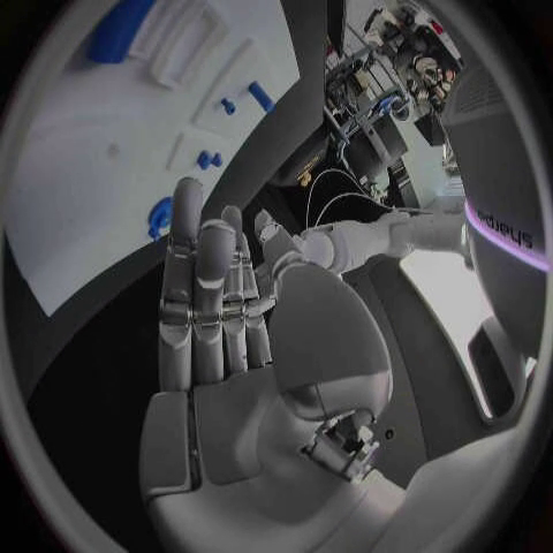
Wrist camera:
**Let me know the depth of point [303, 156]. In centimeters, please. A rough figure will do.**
126 cm

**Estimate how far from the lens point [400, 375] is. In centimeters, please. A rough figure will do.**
139 cm

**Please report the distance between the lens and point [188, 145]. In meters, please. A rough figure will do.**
0.17 m

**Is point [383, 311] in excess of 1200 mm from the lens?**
yes

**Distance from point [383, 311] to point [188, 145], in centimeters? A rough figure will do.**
277 cm

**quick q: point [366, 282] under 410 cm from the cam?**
yes

